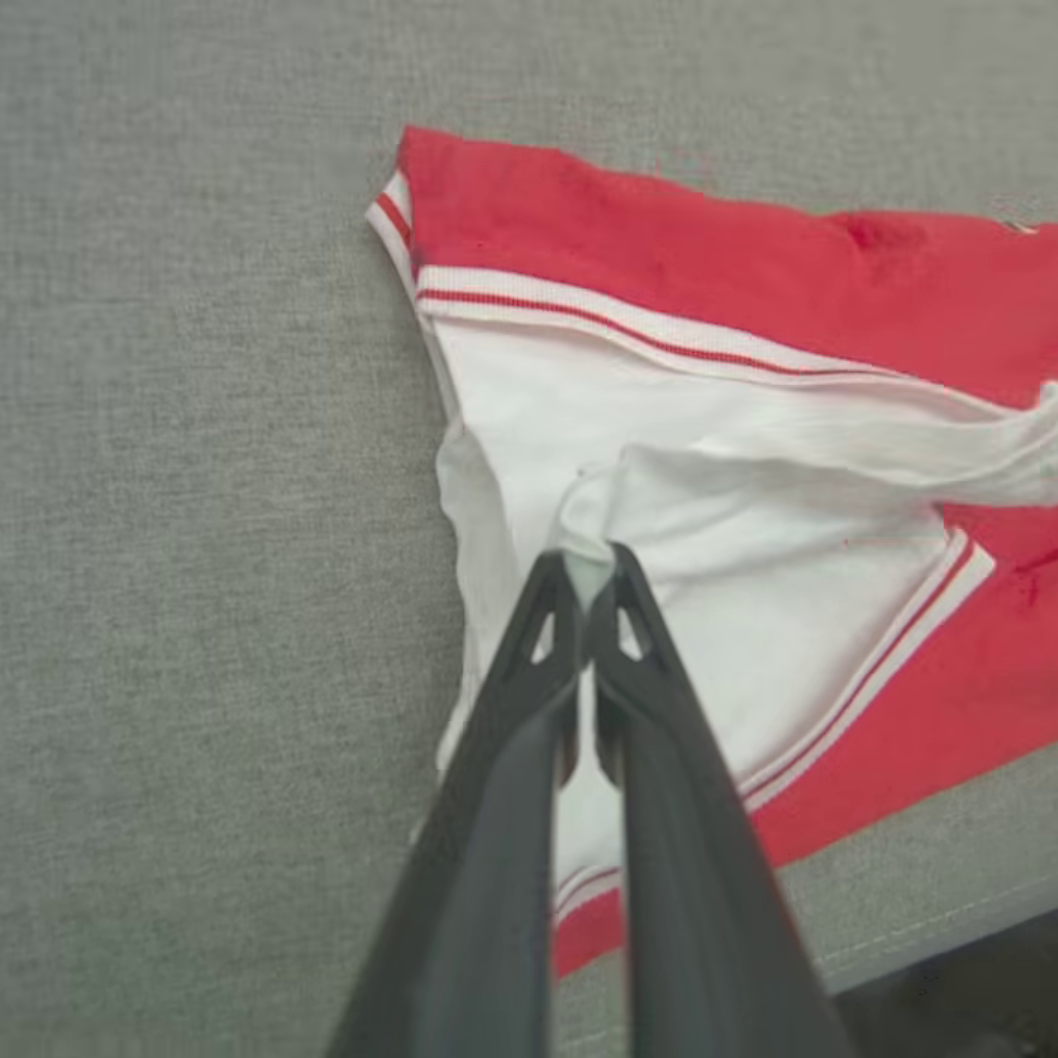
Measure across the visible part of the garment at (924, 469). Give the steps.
Physical span: about 18.4 cm
Opposite edges: (889, 811), (950, 216)
Span in pixels = sqrt((950 - 889)^2 + (811 - 216)^2) = 598 px
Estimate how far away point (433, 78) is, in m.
0.200
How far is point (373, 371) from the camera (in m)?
0.173
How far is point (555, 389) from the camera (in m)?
0.174
